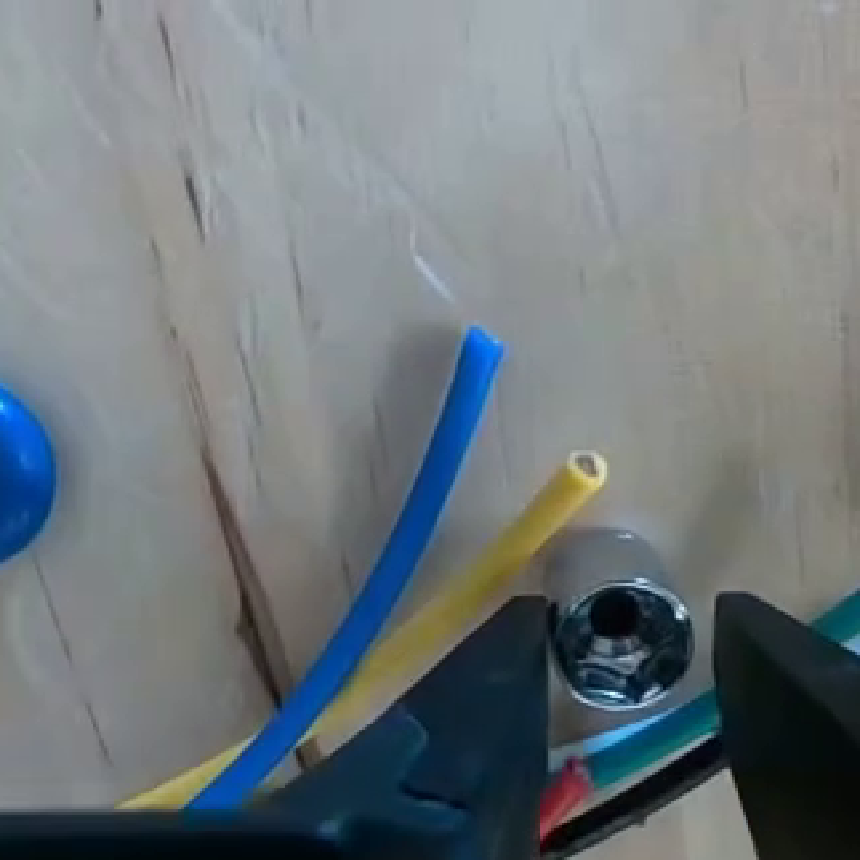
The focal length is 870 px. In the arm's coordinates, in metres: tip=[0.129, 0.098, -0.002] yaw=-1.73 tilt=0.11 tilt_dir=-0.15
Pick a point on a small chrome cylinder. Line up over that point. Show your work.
Small chrome cylinder: at (621, 613)
Where the gripper would land: (642, 632)
Error right in the picture ≈ -0.003 m
Error up in the picture ≈ 0.006 m
Picture right, in the arm's axes = (cos(yaw), sin(yaw)) = (cos(-1.73), sin(-1.73)) = (-0.159, -0.987)
Picture up, in the arm's axes = (-sin(yaw), cos(yaw)) = (0.987, -0.159)
Move = error right * picture right + error up * picture up = -0.003 * (-0.159, -0.987) + 0.006 * (0.987, -0.159) = (0.006, 0.002) m
Target = tip + move = (0.129, 0.098) + (0.006, 0.002) = (0.135, 0.100) m
Length of the move = sqrt(0.006^2 + 0.002^2) = 0.006 m
Lined up before the move (within 0.02 m)? 0.006 < 0.02, so yes
